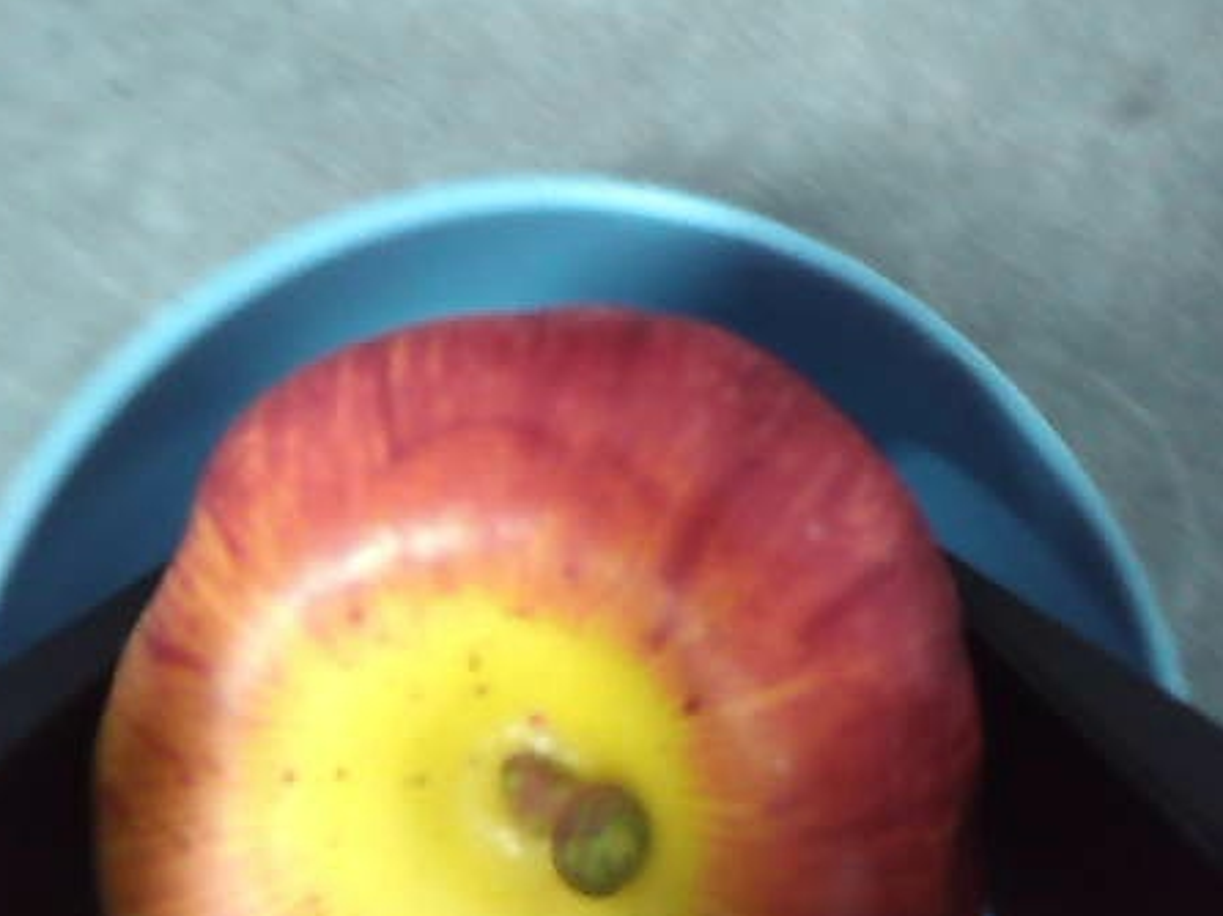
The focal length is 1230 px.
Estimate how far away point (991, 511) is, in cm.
13.3
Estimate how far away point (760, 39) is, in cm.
19.2
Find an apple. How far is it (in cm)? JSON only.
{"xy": [544, 643], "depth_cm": 7.7}
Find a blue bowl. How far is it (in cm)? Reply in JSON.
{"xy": [91, 511], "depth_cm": 12.8}
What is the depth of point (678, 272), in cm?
13.7
